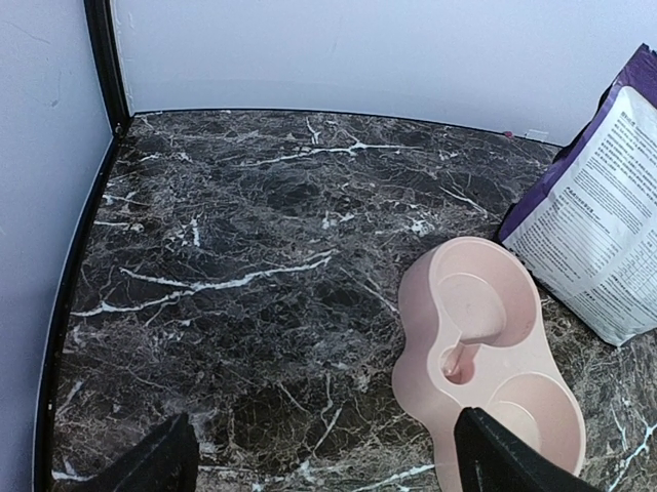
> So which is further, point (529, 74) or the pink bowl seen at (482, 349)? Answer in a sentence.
Between the pink bowl seen at (482, 349) and point (529, 74), the one that lies farther from the camera is point (529, 74).
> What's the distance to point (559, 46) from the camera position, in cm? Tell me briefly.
The camera sees point (559, 46) at a depth of 48.8cm.
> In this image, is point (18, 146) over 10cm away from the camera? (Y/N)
Y
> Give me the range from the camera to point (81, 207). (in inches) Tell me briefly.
From the viewpoint of this photo, point (81, 207) is 15.7in away.
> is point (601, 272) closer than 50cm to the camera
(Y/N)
Y
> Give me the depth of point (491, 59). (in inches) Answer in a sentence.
Seen from the camera, point (491, 59) lies at a depth of 20.4in.
